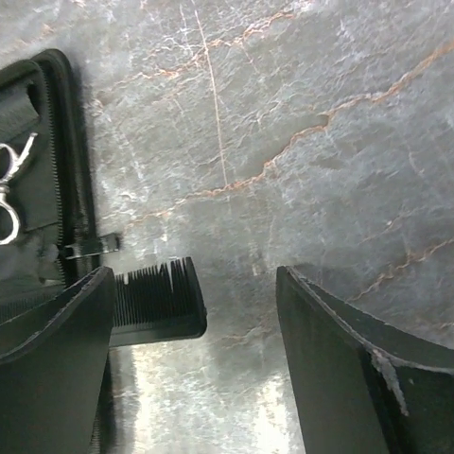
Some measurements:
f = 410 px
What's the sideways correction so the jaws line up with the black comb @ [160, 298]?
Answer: left by 1.4 centimetres
